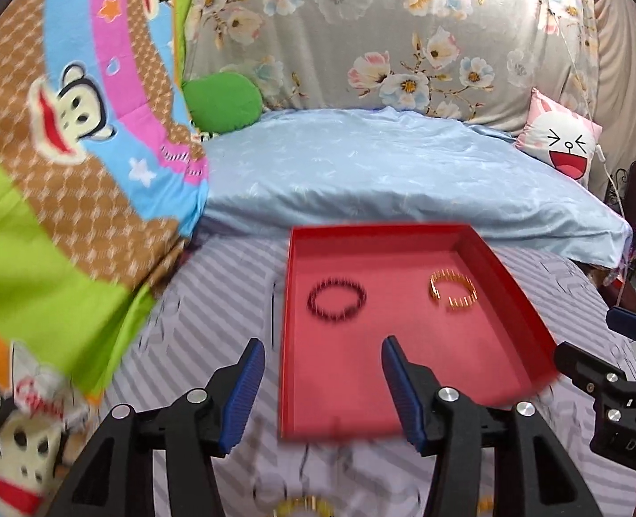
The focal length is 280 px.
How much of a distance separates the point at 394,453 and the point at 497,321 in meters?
0.189

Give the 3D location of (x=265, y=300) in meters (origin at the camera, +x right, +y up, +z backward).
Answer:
(-0.060, -0.047, -0.305)

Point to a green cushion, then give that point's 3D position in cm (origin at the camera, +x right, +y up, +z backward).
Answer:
[221,99], at (-35.2, 58.3, -83.8)

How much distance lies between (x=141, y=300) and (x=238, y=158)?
420mm

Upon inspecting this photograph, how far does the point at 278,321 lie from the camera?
0.916ft

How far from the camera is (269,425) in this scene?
190 mm

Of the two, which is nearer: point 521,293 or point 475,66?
point 521,293

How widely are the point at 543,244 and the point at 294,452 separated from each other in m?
0.626

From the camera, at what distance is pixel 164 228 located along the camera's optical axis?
360 millimetres

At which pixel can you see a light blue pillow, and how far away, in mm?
[388,177], 492 mm

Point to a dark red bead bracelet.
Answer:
(337,300)

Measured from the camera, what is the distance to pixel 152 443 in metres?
0.058

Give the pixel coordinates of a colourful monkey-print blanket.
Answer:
(54, 182)

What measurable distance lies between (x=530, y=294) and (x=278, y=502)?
0.372 metres

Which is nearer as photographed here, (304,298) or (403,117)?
(304,298)

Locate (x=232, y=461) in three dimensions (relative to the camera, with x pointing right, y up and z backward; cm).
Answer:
(-6.7, -15.6, -16.2)

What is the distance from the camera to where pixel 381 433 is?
0.179m

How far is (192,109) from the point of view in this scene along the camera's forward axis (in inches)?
30.70

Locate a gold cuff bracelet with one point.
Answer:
(453,289)

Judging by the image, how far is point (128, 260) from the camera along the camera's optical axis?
0.301 m

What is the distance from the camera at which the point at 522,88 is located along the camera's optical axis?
805mm

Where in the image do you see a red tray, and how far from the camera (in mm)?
(358, 390), 213 mm

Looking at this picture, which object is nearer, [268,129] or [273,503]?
[273,503]
